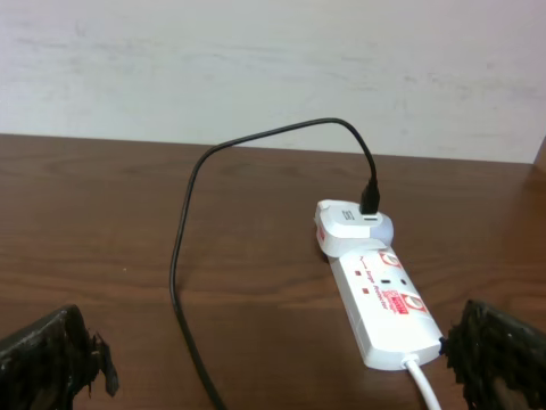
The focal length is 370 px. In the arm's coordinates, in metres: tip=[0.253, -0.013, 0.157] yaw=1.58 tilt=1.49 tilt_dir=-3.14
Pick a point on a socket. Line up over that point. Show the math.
Socket: at (388, 301)
Spot straight below the gripper: below the picture
Gap right in the picture ≈ 0.109 m
Gap up in the picture ≈ 0.160 m
Picture right, in the arm's axes = (cos(yaw), sin(yaw)) = (cos(1.58), sin(1.58)) = (-0.009, 1.000)
Picture up, in the arm's axes = (-sin(yaw), cos(yaw)) = (-1.000, -0.009)
Move = gap right · picture right + gap up · picture up = 0.109 · (-0.009, 1.000) + 0.160 · (-1.000, -0.009) = (-0.161, 0.108) m
Goal = tip + move = (0.253, -0.013) + (-0.161, 0.108) = (0.092, 0.095) m
Length of the move = √((-0.161)² + 0.108²) = 0.194 m
Lined up already (within 0.02 m)? 0.194 ≥ 0.02, so no
